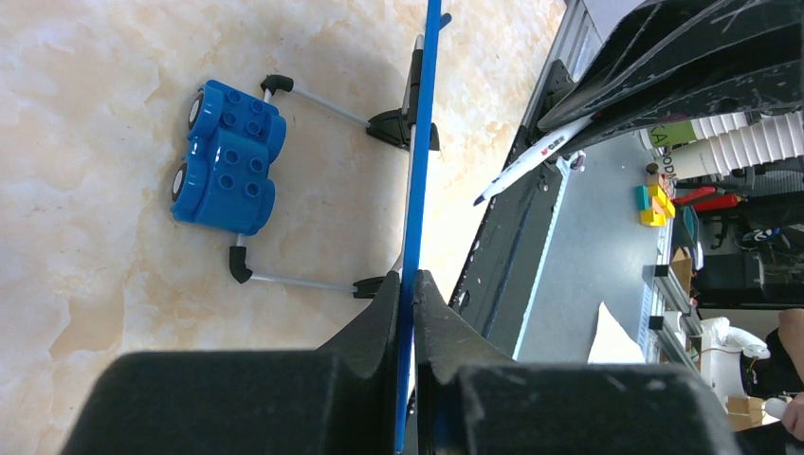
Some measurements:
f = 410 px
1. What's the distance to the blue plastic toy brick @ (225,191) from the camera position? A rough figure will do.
24 centimetres.
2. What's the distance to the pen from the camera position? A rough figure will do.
22 centimetres.
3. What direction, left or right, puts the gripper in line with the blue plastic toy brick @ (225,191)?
Left, judging by the image.
